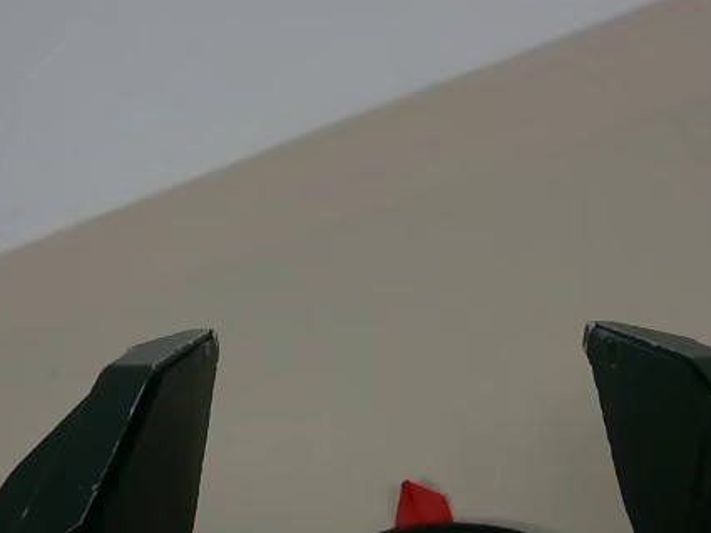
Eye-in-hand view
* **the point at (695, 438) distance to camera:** 2.9 inches
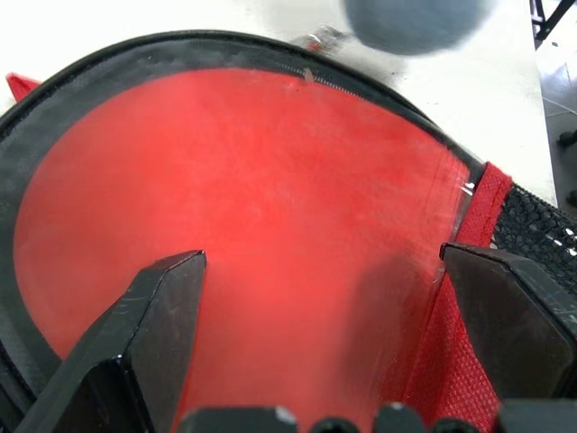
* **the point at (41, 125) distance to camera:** 4.4 inches
